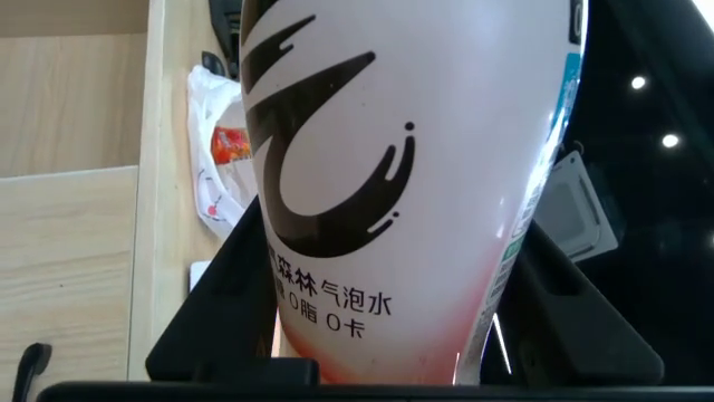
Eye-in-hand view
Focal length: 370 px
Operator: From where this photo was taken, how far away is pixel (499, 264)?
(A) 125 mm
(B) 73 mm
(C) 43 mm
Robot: (B) 73 mm
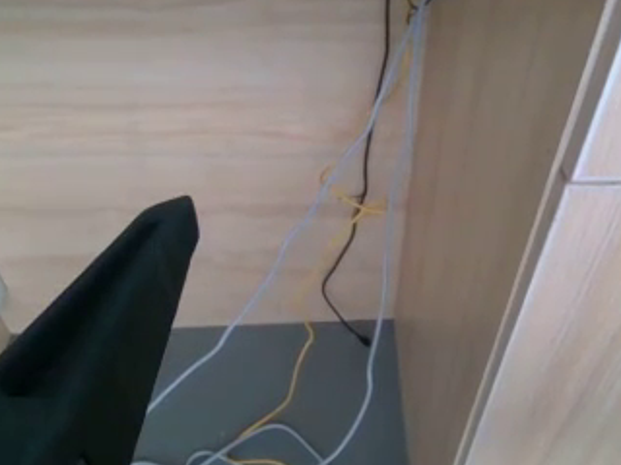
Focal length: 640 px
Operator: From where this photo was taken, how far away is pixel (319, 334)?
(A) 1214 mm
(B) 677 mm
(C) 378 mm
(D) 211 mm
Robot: (A) 1214 mm
